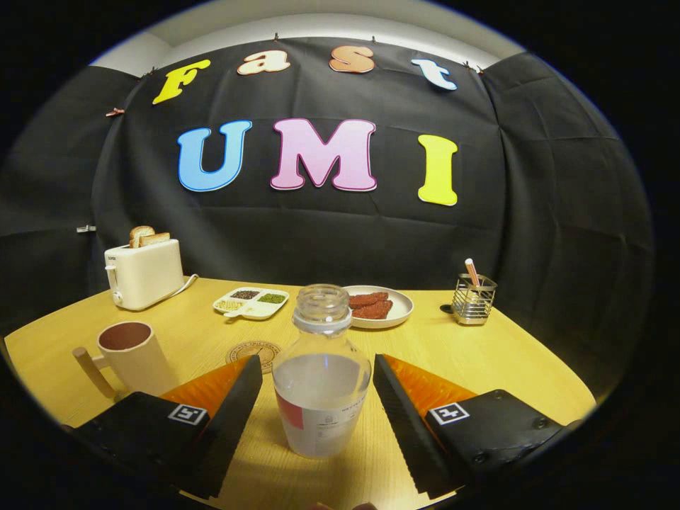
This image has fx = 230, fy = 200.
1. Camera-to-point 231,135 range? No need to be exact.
0.68 m.
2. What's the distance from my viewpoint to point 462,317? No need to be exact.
0.42 m.
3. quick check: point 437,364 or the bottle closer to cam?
The bottle.
